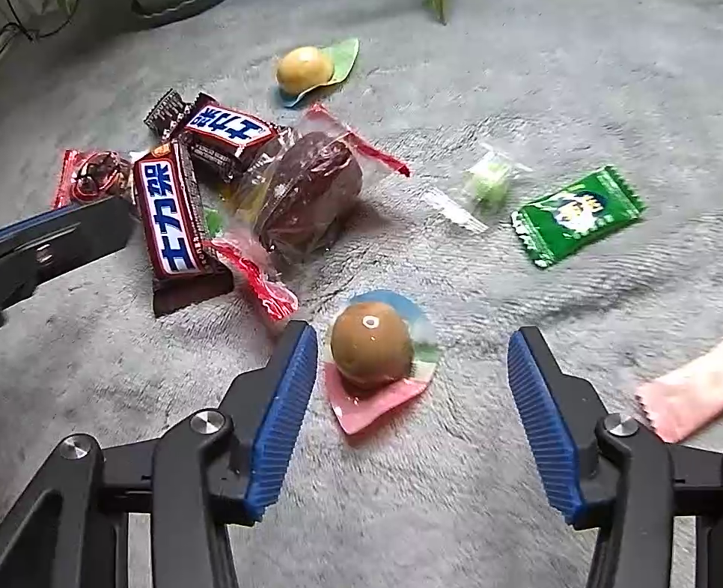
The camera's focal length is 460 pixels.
1. Which is closer to where the photo was taken from, the spot at pixel [370, 396] or the spot at pixel [620, 472]?
The spot at pixel [620, 472]
2. How much extra distance from the camera does the spot at pixel [126, 267] have compared with the spot at pixel [281, 205], in millimetres?
55mm
3. The spot at pixel [328, 353] and the spot at pixel [328, 514]: which of them is farther from the lens?
The spot at pixel [328, 353]
4. What's the range from the camera to the spot at pixel [100, 362], in millimetres?
194mm
5. What's the 3D distance the spot at pixel [281, 205] to the spot at pixel [100, 362], in millimetres?
123mm
6. Measure the spot at pixel [620, 472] to the spot at pixel [328, 514], straight line. (in millimetres)
103mm
